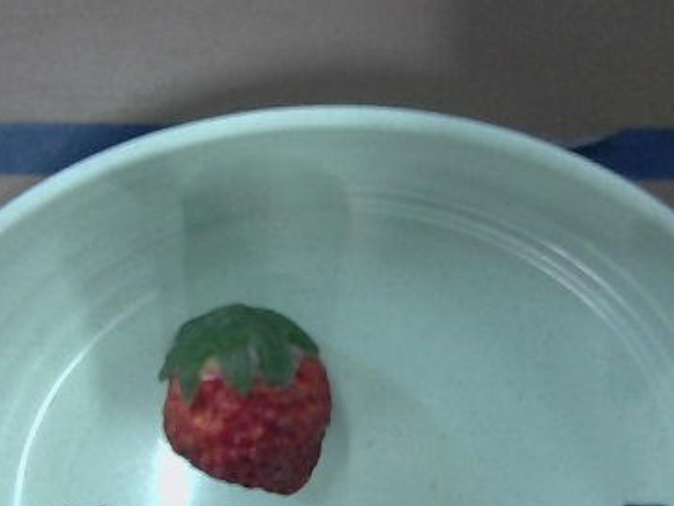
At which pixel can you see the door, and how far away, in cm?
I can't find the door in this picture.
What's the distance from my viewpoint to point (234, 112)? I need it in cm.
16.2 cm
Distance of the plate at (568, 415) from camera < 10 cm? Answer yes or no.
No
